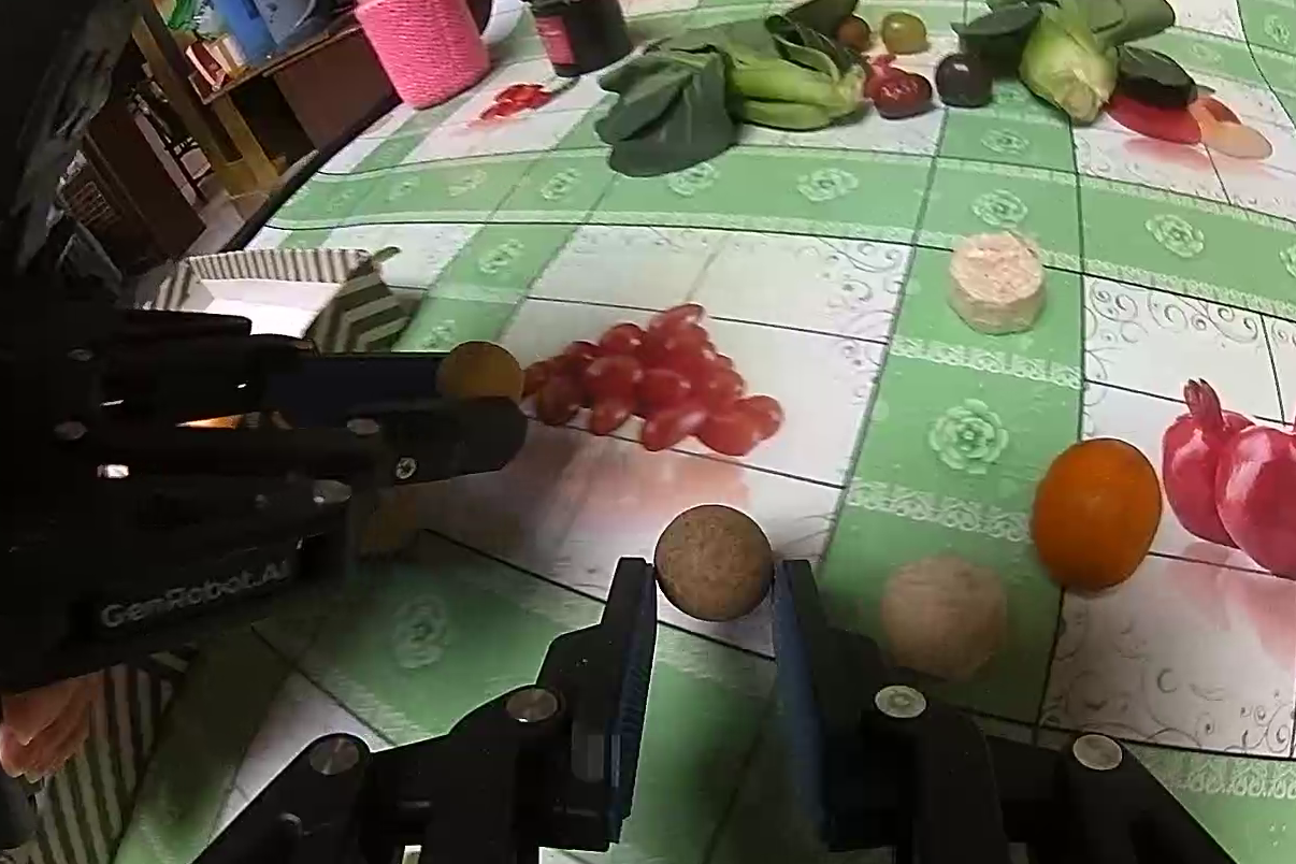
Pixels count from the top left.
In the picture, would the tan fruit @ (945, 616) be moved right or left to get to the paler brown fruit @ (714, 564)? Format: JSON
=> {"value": "left"}
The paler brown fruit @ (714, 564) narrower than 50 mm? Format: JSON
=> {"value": true}
